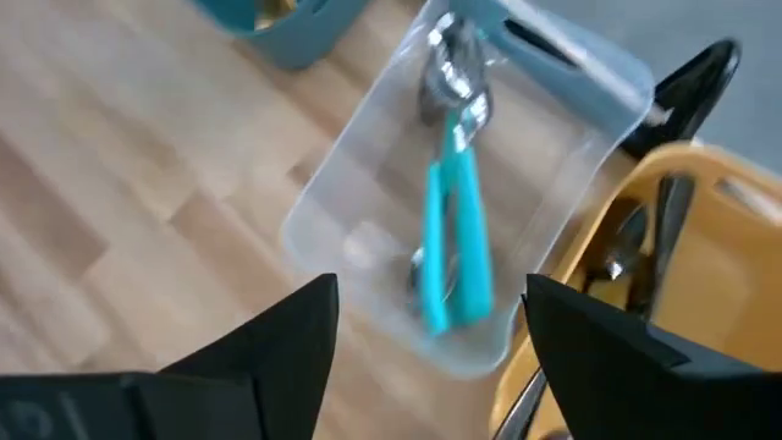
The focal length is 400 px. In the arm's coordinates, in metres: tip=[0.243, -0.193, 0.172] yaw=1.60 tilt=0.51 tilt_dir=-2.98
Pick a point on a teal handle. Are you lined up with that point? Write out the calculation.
Teal handle: at (471, 303)
Where the gripper would land: (432, 282)
Error right in the image ≈ 0.025 m
Error up in the image ≈ -0.014 m
Image right, in the arm's axes = (cos(yaw), sin(yaw)) = (cos(1.60), sin(1.60)) = (-0.029, 1.000)
Image up, in the arm's axes = (-sin(yaw), cos(yaw)) = (-1.000, -0.029)
Move = error right × image right + error up × image up = 0.025 × (-0.029, 1.000) + (-0.014) × (-1.000, -0.029) = (0.013, 0.025) m
New position = tip + move = (0.243, -0.193) + (0.013, 0.025) = (0.256, -0.168) m
Length of the move = √(0.013² + 0.025²) = 0.028 m
Lined up (within 0.02 m)? 0.028 ≥ 0.02, so no
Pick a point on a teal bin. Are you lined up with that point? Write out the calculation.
Teal bin: at (295, 43)
Where the gripper would land: (432, 282)
Error right in the image ≈ -0.090 m
Error up in the image ≈ 0.155 m
Image right, in the arm's axes = (cos(yaw), sin(yaw)) = (cos(1.60), sin(1.60)) = (-0.029, 1.000)
Image up, in the arm's axes = (-sin(yaw), cos(yaw)) = (-1.000, -0.029)
Move = error right × image right + error up × image up = -0.090 × (-0.029, 1.000) + 0.155 × (-1.000, -0.029) = (-0.152, -0.094) m
New position = tip + move = (0.243, -0.193) + (-0.152, -0.094) = (0.091, -0.287) m
Length of the move = √((-0.152)² + (-0.094)²) = 0.179 m
Lined up (within 0.02 m)? 0.179 ≥ 0.02, so no
